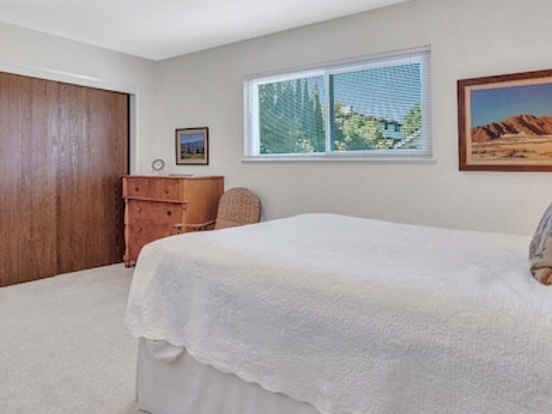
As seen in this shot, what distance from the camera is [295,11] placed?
3370 millimetres

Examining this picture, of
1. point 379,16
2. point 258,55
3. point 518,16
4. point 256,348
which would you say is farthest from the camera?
point 258,55

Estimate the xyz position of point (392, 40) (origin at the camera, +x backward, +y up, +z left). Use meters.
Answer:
(-3.31, 1.39, -0.95)

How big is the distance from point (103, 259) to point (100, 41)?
2.46 m

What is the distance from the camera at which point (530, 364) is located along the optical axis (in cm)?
102

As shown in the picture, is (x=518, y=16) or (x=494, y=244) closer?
(x=494, y=244)

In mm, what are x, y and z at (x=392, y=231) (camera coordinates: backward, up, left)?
(-2375, -131, -652)

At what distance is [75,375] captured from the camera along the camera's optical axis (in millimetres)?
2241

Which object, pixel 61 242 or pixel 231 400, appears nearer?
pixel 231 400

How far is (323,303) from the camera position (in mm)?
1370

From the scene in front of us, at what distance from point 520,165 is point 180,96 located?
3530 mm

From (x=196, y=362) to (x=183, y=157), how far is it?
11.1ft

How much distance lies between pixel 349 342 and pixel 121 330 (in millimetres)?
2080

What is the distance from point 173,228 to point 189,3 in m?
2.12

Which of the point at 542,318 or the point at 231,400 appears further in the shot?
the point at 231,400

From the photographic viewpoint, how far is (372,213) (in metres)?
3.53

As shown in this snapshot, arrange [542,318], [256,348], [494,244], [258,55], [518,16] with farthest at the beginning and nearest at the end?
1. [258,55]
2. [518,16]
3. [494,244]
4. [256,348]
5. [542,318]

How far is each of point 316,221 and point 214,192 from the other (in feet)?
6.42

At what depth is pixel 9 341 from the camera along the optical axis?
261 centimetres

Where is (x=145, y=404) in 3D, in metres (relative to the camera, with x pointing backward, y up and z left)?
(-1.91, -0.91, 0.61)

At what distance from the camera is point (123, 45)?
13.9ft

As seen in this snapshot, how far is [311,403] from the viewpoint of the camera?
4.53 ft

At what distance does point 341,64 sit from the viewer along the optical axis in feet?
11.8
